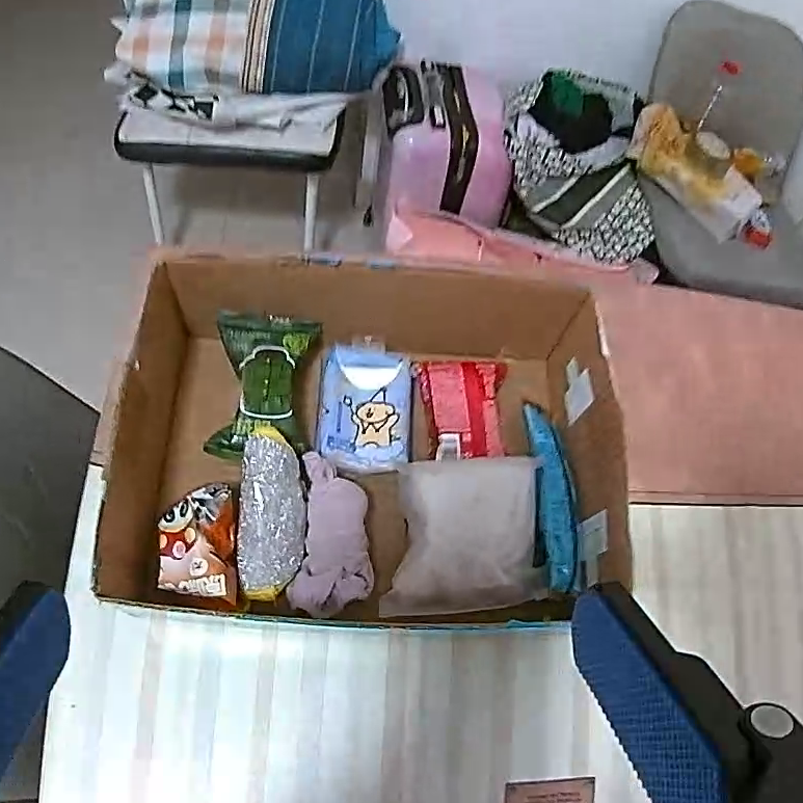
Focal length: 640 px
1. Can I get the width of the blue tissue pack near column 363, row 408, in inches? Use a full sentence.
The real width of the blue tissue pack near column 363, row 408 is roughly 2.8in.
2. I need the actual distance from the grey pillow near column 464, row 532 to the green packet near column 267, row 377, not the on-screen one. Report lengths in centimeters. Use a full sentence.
The direct distance between the grey pillow near column 464, row 532 and the green packet near column 267, row 377 works out to 18.3cm.
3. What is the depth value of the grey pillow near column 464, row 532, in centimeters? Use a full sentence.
Relative to the camera, the grey pillow near column 464, row 532 sits at a depth of 41.7cm.
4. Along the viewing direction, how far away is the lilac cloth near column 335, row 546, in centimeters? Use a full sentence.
From where the picture was taken, the lilac cloth near column 335, row 546 is about 43.6cm away.
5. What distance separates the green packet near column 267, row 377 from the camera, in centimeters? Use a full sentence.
The green packet near column 267, row 377 is at a depth of 47.5cm.
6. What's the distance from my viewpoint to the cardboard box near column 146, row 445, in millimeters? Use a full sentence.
The distance between the lens and the cardboard box near column 146, row 445 is 454mm.
